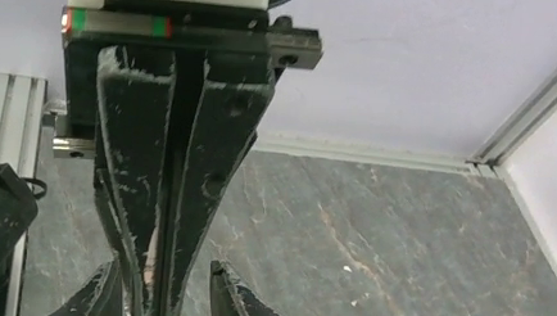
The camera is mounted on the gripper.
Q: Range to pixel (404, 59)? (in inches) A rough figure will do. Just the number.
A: 32
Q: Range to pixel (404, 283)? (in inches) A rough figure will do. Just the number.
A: 28
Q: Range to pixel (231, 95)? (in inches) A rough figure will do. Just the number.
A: 6
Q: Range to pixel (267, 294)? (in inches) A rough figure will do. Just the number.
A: 25
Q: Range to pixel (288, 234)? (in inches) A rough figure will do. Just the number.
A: 28
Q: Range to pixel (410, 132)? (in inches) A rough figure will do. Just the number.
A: 37
